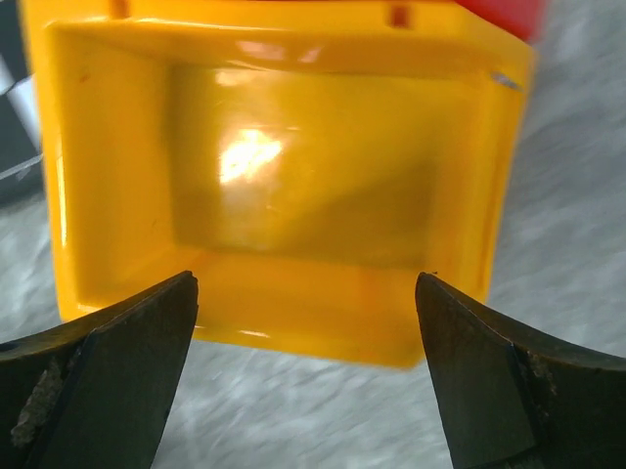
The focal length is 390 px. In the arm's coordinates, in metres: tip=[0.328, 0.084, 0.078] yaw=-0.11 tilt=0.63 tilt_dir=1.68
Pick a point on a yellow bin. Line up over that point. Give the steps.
Yellow bin: at (305, 153)
Where the gripper would land: (330, 236)
Error right in the image: about -0.013 m
Error up in the image: about 0.044 m
Image right, in the arm's axes = (cos(yaw), sin(yaw)) = (cos(-0.11), sin(-0.11)) = (0.994, -0.110)
Image up, in the arm's axes = (-sin(yaw), cos(yaw)) = (0.110, 0.994)
Move = error right * image right + error up * image up = -0.013 * (0.994, -0.110) + 0.044 * (0.110, 0.994) = (-0.008, 0.045) m
Goal = tip + move = (0.328, 0.084) + (-0.008, 0.045) = (0.320, 0.129) m
Length of the move = sqrt((-0.008)^2 + 0.045^2) = 0.046 m
Lined up to begin with (within 0.02 m)? 0.046 >= 0.02, so no
